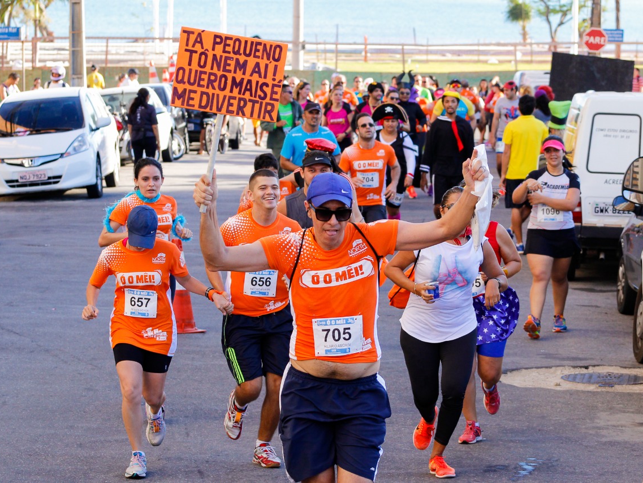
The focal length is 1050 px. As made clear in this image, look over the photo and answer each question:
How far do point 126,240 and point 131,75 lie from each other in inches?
1020

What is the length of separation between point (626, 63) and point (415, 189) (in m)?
5.10

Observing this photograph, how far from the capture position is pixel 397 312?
10931mm

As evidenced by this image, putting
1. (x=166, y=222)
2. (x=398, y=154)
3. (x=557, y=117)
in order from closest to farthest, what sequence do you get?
(x=166, y=222) < (x=398, y=154) < (x=557, y=117)

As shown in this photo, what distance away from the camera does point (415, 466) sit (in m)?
6.34

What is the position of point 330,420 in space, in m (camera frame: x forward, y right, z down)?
(4.69, 0.04, 0.79)

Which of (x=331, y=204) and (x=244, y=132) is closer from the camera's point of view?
(x=331, y=204)

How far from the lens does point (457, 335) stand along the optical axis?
6.08 meters

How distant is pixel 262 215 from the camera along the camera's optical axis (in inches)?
255

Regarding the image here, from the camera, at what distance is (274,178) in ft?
21.1

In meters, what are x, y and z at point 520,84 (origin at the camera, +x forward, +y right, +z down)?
(29.79, 5.62, -4.44)

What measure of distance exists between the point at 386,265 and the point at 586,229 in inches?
262

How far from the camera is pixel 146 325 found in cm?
625

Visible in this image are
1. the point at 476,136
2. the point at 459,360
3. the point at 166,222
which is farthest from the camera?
the point at 476,136

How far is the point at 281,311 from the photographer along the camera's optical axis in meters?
6.46

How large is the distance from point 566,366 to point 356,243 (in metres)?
4.60

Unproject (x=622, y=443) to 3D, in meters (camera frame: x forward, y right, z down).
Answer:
(6.74, 1.93, 1.29)

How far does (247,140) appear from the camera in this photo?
36.2 metres

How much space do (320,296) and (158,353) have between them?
1847 millimetres

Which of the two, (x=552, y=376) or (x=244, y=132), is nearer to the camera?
(x=552, y=376)

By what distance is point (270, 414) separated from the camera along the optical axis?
6.34 m

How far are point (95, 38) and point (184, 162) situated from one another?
24096 mm

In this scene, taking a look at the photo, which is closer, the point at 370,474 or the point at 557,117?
the point at 370,474
